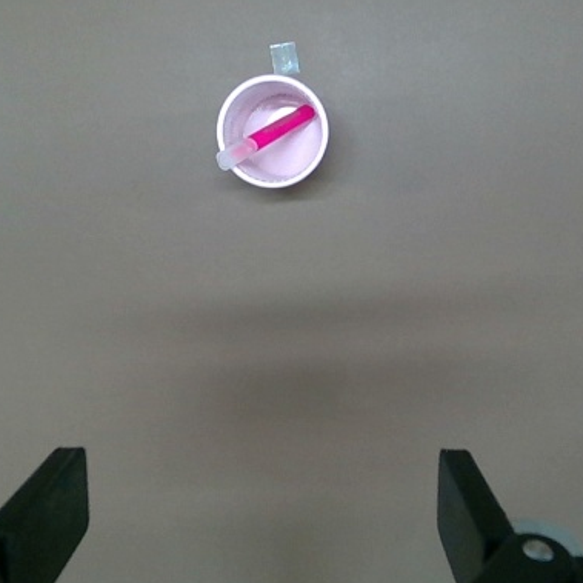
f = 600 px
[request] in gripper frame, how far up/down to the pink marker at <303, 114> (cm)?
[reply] Up by 14 cm.
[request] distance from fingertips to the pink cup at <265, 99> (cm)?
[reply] Approx. 42 cm.
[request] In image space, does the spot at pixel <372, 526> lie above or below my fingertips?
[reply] Below.
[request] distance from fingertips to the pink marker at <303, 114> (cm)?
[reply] Approx. 41 cm.
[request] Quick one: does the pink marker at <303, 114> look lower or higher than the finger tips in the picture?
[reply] Higher.
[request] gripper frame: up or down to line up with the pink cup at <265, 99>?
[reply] Up.
